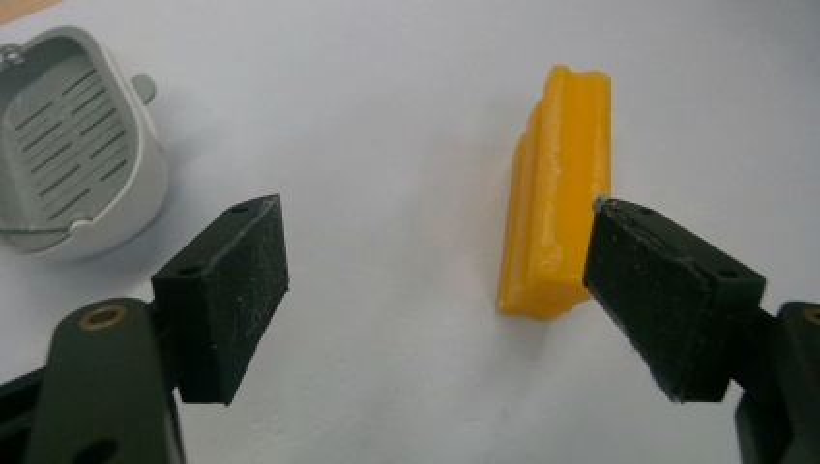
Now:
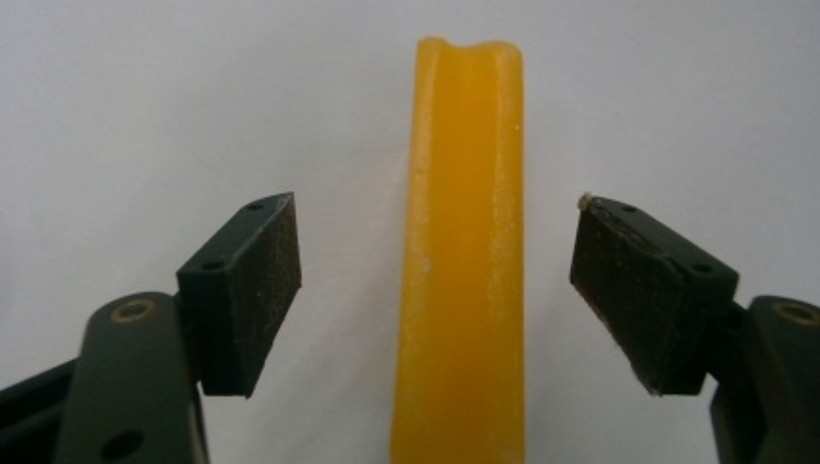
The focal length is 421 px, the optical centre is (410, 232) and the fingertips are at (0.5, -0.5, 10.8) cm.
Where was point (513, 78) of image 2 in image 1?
[606, 95]
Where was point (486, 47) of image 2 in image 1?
[591, 74]
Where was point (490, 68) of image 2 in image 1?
[593, 90]
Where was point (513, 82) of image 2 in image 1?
[606, 97]
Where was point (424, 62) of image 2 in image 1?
[554, 83]
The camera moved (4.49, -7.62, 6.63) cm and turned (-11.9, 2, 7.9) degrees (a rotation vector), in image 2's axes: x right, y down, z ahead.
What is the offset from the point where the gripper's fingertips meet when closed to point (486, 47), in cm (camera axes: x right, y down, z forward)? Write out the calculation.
In image 1: (591, 74)
Lens distortion: small
Corrected for the turn = (591, 74) rotated by (11.9, -2, -7.9) degrees = (561, -59)
Parallax in y = -59 − 47 = -106 px
Pixels from centre = -59 − 232 = -291 px
Depth = (focal length × move down − pixels from centre × move ahead) / parallax = (421 × (-7.62) − (-291) × 6.63) / (-106) = (-3208.02 − (-1929.33)) / (-106) = -1278.69 / (-106) = 12.1 cm
Right of the camera = (x − centre x) × depth / focal length = (486 − 410) × 12.1 / 421 = 2.2 cm
Down from the camera = (y − centre y) × depth / focal length = (47 − 232) × 12.1 / 421 = -5.3 cm
Offset = (right, down, depth) − fingertips = (2.2, -5.3, 12.1) − (0.5, -0.5, 10.8) = (1.7, -4.8, 1.3) cm
If I closed now, would that point be between the fingertips? no
